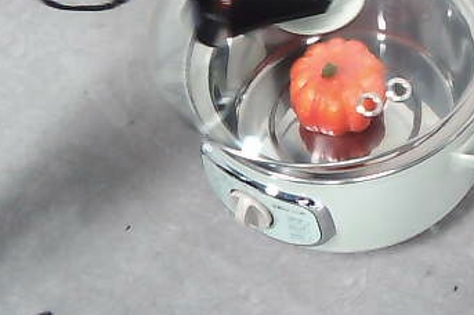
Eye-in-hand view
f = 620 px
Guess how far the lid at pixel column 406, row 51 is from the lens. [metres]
0.546m
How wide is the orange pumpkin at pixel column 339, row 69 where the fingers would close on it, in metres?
0.074m
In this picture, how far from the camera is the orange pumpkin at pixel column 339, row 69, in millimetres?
478mm
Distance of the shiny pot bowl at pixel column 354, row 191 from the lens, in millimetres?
422mm
